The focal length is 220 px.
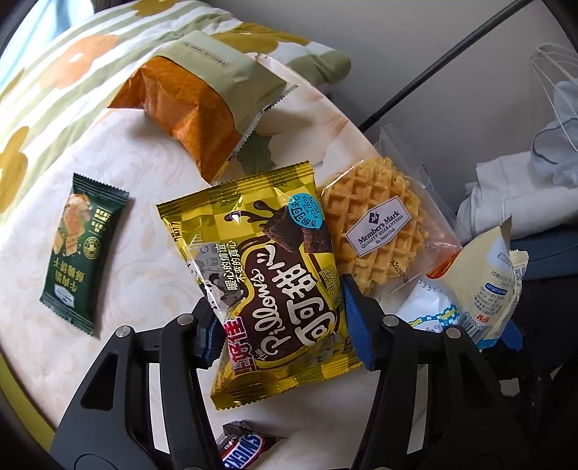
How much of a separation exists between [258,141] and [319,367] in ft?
0.486

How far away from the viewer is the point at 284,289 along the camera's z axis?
85 millimetres

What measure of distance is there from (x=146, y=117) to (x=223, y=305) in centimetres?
15.4

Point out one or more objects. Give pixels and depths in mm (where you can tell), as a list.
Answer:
- gold-and-brown chocolate snack packet [267, 285]: 84 mm
- dark green jerky bar [81, 250]

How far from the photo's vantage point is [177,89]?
10.1 cm

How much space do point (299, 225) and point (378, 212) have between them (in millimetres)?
56

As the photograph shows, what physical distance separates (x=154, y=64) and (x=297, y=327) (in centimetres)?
16.6

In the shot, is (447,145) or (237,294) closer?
(237,294)

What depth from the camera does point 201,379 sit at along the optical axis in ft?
0.340

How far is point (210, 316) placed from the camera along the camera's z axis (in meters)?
0.078

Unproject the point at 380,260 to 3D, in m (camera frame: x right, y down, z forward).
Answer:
(0.055, 0.023, 0.125)

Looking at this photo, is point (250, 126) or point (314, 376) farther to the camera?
point (250, 126)

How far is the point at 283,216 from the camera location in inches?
3.80

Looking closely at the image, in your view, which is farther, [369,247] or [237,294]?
[369,247]

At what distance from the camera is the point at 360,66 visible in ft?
1.709

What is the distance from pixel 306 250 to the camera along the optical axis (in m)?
0.093

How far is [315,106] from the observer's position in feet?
0.542

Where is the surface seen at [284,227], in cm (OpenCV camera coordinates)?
(-0.2, 0.2, 9.5)
